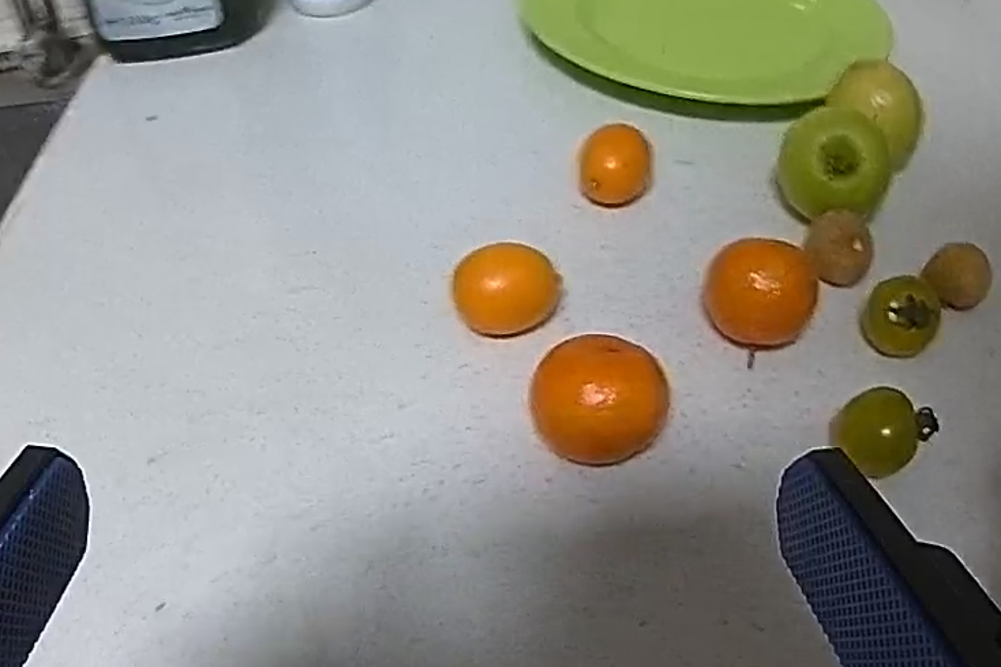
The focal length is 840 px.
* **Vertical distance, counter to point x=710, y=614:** 0 centimetres
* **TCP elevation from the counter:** 12 centimetres
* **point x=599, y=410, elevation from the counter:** 3 centimetres
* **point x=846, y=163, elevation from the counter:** 4 centimetres
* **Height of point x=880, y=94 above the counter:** 4 centimetres
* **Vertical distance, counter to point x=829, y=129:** 4 centimetres
